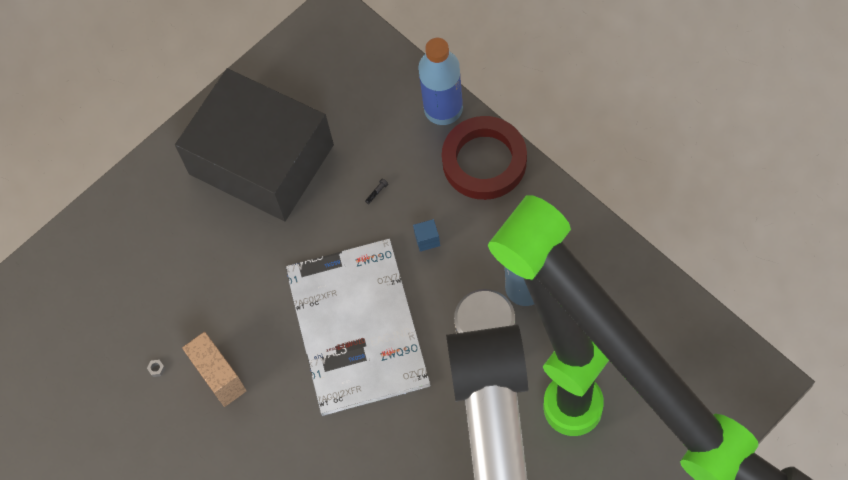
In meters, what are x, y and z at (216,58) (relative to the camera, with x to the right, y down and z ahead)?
(-0.450, -0.393, 3.046)

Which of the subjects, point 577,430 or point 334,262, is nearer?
point 577,430

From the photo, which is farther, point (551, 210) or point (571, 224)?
point (571, 224)

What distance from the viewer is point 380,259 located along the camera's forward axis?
185.1 centimetres

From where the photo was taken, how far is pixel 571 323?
4.873 feet

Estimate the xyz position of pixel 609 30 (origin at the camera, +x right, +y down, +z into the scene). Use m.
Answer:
(0.397, -0.449, 3.011)

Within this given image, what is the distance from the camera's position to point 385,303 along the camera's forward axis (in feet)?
5.99

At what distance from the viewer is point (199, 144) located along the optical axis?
1.85 metres

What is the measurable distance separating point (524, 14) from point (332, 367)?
4.737 feet

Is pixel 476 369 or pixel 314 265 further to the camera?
pixel 314 265

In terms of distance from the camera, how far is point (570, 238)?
6.100 ft

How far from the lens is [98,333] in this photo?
1.85m

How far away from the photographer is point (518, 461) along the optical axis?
3.512 ft

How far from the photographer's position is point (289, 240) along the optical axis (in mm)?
1884

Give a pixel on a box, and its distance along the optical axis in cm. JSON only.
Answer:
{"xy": [214, 369], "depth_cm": 175.0}

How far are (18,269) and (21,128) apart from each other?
119.2cm

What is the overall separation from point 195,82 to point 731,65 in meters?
1.14

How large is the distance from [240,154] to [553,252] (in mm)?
612
